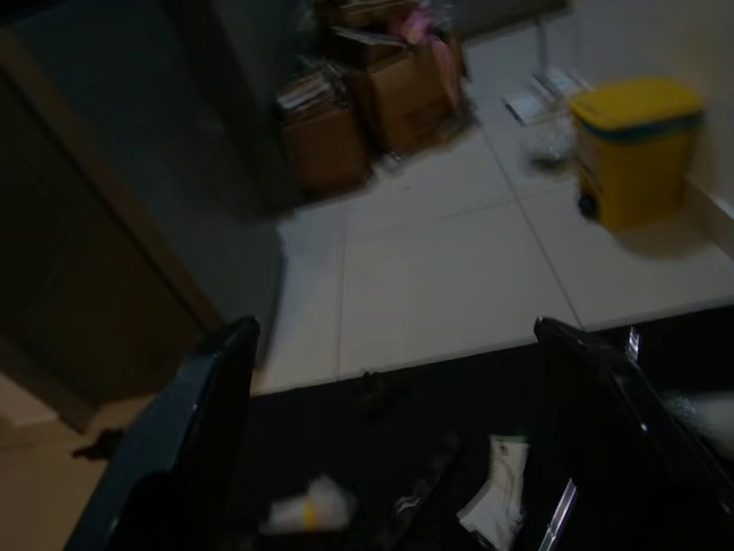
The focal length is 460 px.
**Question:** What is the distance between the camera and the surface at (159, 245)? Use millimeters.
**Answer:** The depth is 838 millimeters.

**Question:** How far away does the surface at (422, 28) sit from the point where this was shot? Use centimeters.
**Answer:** About 143.9 centimeters.

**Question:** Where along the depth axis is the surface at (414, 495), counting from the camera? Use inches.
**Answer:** Close to 29.9 inches.

